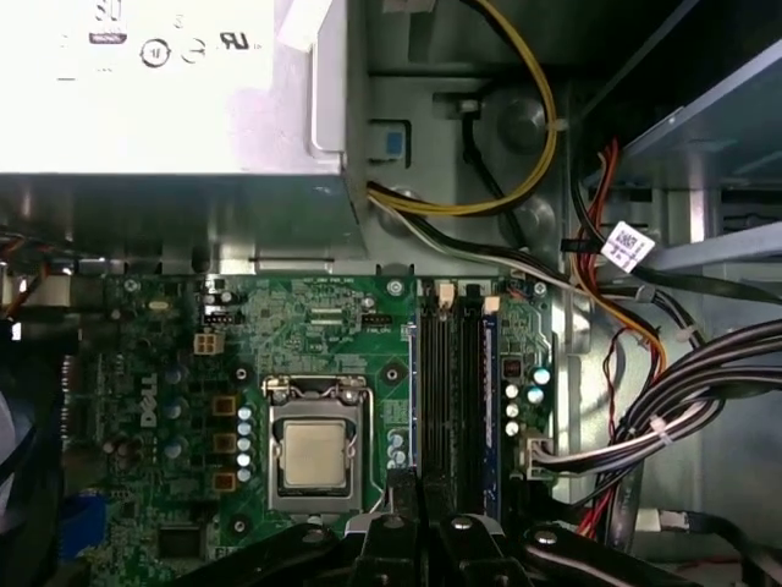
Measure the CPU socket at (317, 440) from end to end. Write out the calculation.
True span: about 6.5 cm
Endpoints: (317, 377), (317, 513)
Span in the image = 513 - 377 = 136 px
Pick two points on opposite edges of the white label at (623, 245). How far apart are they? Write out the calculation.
True span: about 1.3 cm
Endpoints: (610, 236), (643, 258)
Span in the image = sqrt((643 - 610)^2 + (258 - 236)^2) = 40 px
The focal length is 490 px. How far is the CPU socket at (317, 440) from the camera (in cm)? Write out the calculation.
Depth = focal length * true span / span in the image = 490 * 6.5 / 136 = 23.4 cm
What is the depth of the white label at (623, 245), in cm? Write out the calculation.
Depth = focal length * true span / span in the image = 490 * 1.3 / 40 = 15.9 cm
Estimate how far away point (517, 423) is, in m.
0.230
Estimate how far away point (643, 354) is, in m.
0.256
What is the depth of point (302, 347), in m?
0.241
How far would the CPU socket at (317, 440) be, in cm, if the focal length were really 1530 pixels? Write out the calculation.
Depth = focal length * true span / span in the image = 1530 * 6.5 / 136 = 73.1 cm
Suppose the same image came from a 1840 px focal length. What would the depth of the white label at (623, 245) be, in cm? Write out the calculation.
Depth = focal length * true span / span in the image = 1840 * 1.3 / 40 = 59.8 cm
